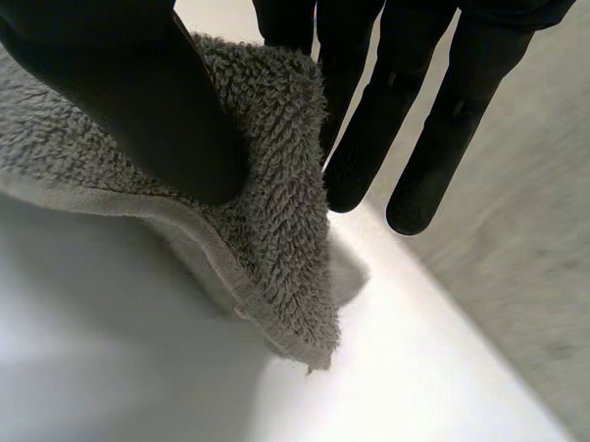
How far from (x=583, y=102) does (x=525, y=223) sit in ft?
0.63

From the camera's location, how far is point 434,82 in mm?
696

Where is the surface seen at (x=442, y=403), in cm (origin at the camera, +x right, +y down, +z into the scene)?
(13.5, 16.7, 35.1)

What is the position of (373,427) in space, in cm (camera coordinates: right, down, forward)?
(5.4, 14.1, 26.2)

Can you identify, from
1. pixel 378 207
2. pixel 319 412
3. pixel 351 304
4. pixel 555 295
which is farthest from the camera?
pixel 378 207

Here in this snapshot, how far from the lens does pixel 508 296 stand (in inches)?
23.25

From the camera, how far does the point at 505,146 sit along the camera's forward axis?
2.020 feet

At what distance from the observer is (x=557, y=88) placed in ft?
1.91

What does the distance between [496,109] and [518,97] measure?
3.5 centimetres

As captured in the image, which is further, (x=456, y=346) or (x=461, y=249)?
(x=461, y=249)

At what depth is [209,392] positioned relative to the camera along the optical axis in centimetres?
20.2

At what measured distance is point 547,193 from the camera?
57.5 centimetres

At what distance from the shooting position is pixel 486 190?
2.053 ft

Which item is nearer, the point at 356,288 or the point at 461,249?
the point at 356,288

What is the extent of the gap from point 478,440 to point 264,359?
9.36 inches

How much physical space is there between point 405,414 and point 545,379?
37.9cm

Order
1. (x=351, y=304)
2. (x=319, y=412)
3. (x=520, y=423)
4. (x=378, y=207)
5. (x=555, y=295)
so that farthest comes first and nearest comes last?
(x=378, y=207) > (x=555, y=295) > (x=520, y=423) > (x=351, y=304) > (x=319, y=412)

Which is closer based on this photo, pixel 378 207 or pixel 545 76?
pixel 545 76

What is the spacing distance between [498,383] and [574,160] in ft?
1.11

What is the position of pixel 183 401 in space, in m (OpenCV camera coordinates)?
(-0.055, 0.090, 0.191)

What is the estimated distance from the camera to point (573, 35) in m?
0.58

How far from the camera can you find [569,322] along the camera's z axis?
21.27 inches

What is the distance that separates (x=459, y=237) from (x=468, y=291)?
89 millimetres
